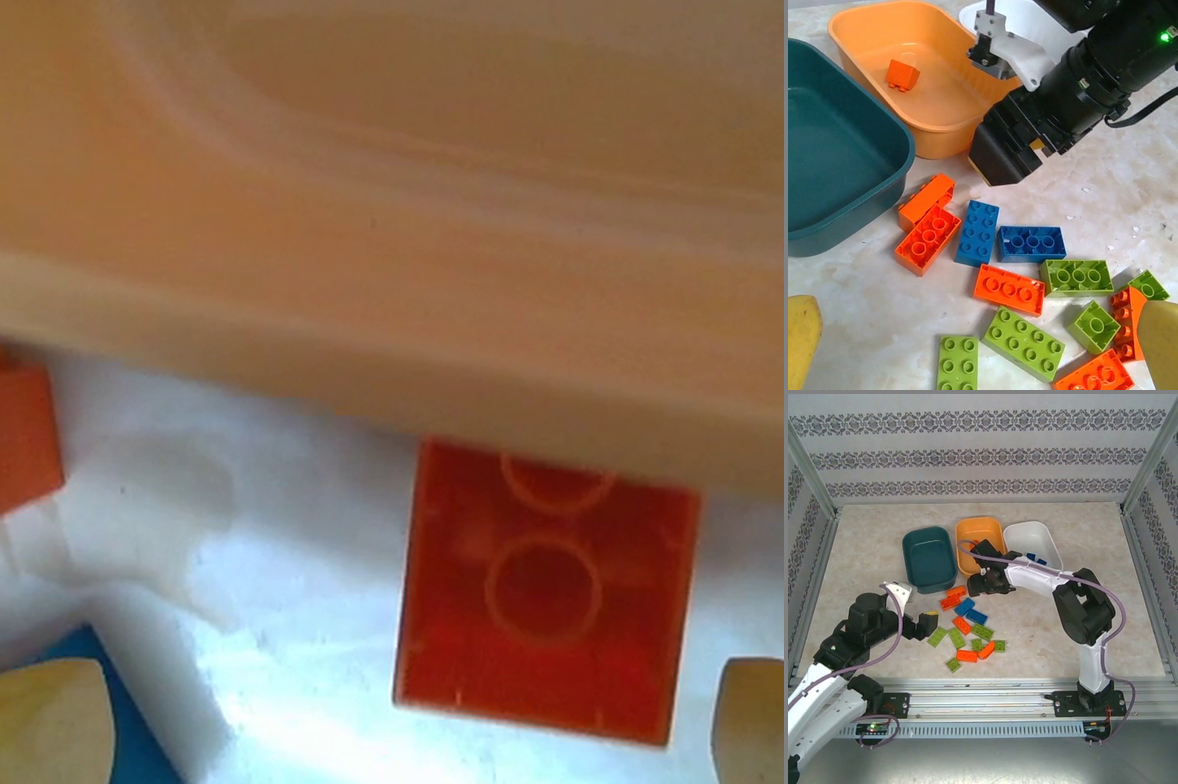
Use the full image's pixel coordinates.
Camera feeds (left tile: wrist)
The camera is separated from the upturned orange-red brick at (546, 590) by four inches.
